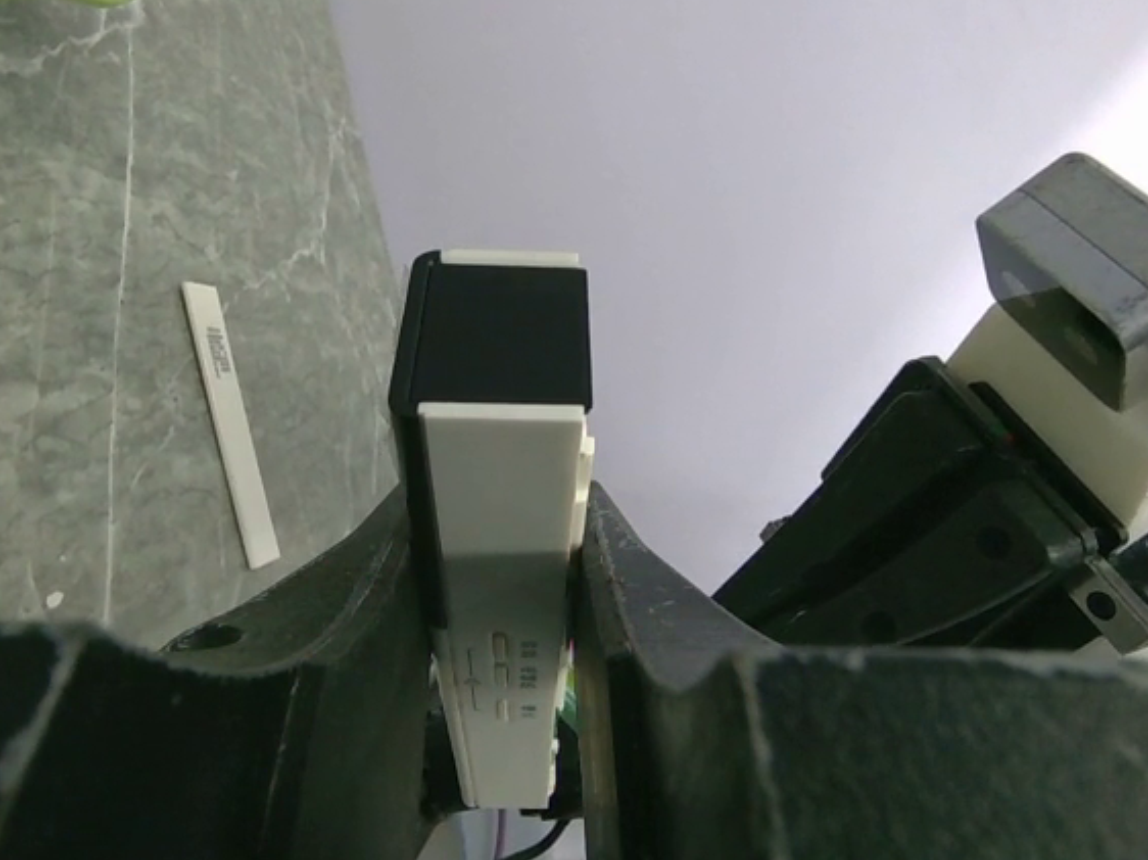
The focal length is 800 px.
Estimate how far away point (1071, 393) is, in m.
0.17
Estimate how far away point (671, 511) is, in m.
0.78
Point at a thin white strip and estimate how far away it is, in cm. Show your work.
Location: (203, 299)
Endpoints: (197, 284), (265, 564)
Apparent span = √((265 − 197)² + (564 − 284)²) = 288 px
Real span ≈ 15.1 cm
Depth = focal length × real span / apparent span = 800 × 15.1 / 288 = 41.9 cm
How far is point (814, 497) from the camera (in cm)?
20.5
